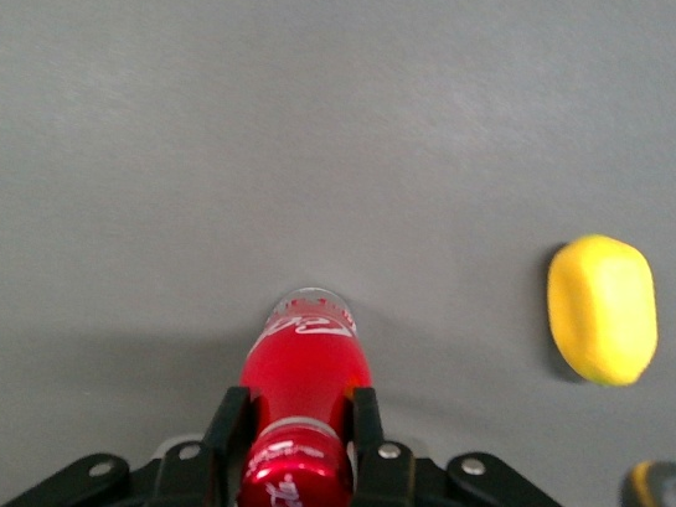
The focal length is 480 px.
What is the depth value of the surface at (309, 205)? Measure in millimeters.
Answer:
It's roughly 290 mm from the lens.
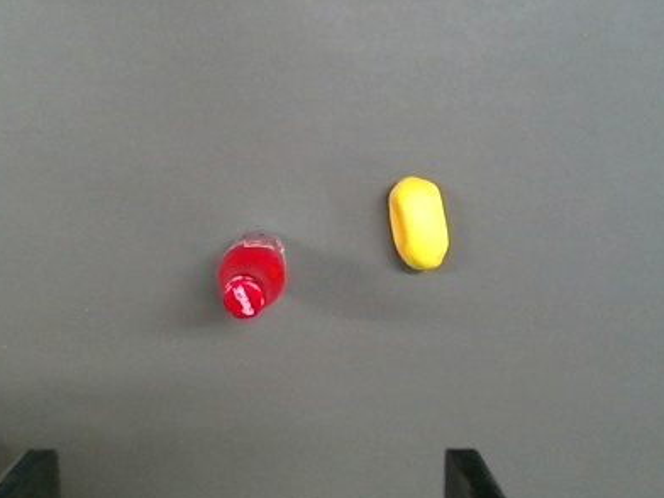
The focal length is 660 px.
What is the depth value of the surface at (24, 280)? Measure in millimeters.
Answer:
It's roughly 588 mm from the lens.
